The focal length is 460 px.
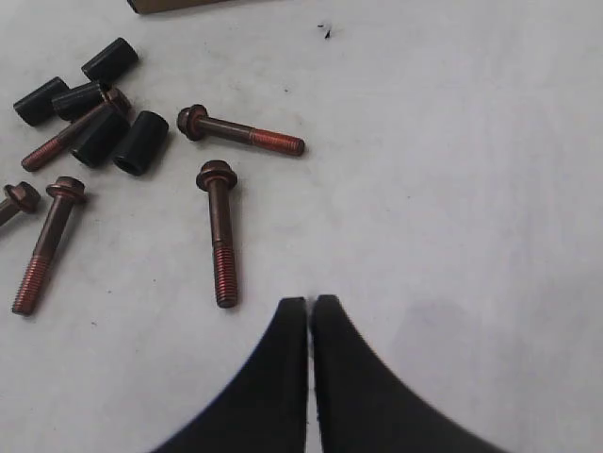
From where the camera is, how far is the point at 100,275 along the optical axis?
22.3 cm

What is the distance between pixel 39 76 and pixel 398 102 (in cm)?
24.5

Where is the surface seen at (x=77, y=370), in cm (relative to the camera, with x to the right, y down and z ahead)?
(-9.7, 7.0, 20.0)

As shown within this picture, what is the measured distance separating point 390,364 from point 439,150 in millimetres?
98

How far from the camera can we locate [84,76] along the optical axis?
1.006 feet

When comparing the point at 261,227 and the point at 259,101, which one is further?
the point at 259,101

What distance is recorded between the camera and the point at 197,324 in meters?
0.20

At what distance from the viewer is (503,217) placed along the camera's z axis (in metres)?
0.19

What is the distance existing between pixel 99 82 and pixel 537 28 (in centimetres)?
24.4

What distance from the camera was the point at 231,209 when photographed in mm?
225

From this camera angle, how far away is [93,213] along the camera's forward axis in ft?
0.80

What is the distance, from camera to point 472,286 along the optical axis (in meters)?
0.18

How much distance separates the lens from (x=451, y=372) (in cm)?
16.2

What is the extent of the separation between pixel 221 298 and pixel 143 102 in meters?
0.15

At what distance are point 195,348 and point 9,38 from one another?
0.31 m

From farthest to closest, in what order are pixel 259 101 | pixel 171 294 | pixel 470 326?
pixel 259 101 → pixel 171 294 → pixel 470 326

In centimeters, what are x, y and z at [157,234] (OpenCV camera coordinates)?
(-7.2, 1.4, 22.8)

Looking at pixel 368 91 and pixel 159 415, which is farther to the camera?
pixel 368 91

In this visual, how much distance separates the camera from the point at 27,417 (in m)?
0.19

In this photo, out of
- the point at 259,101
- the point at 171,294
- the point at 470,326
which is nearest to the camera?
the point at 470,326

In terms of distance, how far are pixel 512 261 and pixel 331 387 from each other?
12.1cm

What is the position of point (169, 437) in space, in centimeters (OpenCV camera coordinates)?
(-5.1, 8.6, 17.5)
